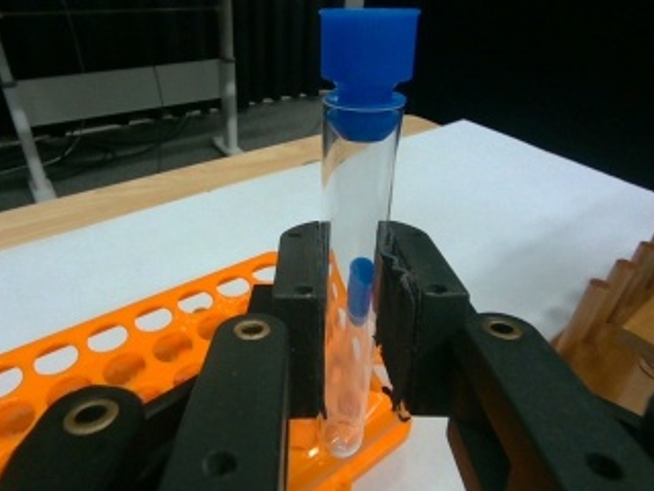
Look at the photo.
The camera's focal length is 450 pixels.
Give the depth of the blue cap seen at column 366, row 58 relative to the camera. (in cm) Around 6.1 centimetres.
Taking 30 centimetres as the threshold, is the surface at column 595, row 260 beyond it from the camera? yep
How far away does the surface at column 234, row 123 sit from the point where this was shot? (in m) That's 1.828 metres.
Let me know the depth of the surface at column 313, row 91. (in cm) Depth: 264.0 centimetres.
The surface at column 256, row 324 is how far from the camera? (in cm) It's 7.0 centimetres away.
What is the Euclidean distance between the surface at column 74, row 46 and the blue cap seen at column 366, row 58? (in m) ~2.024 metres
